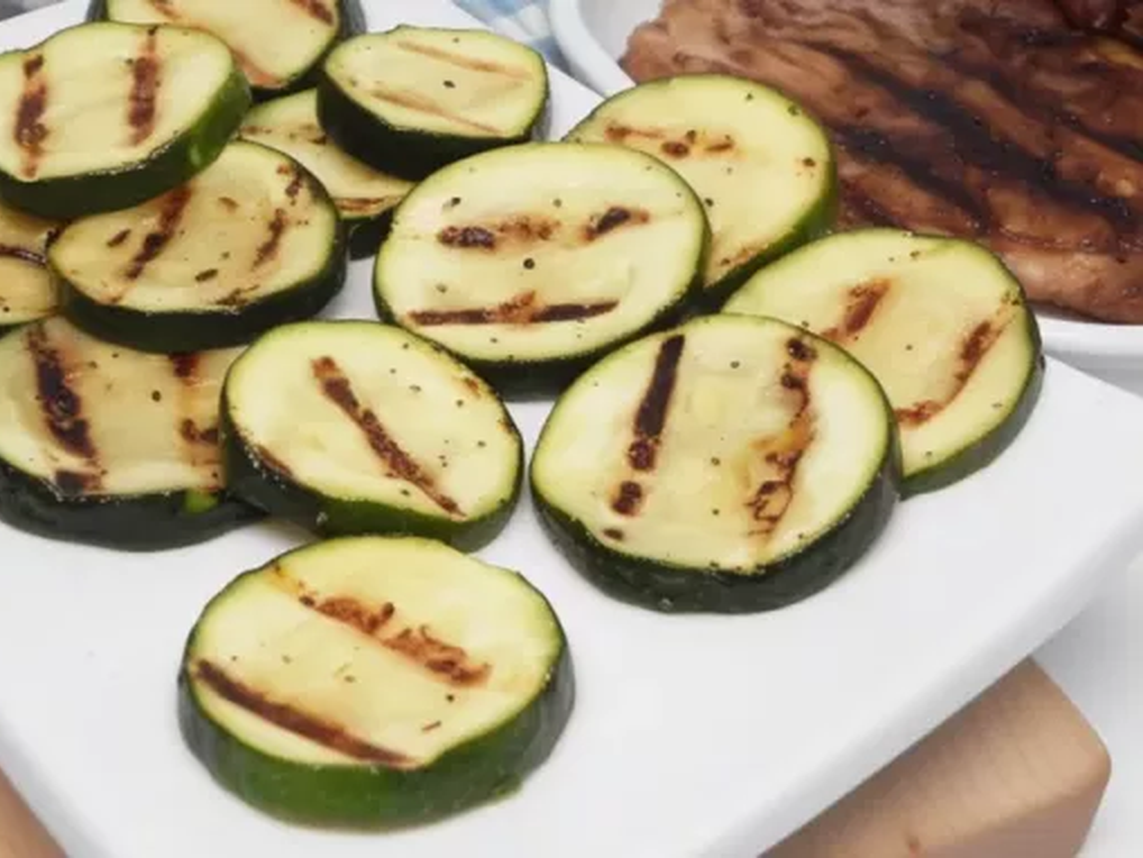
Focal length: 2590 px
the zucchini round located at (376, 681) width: 54 mm
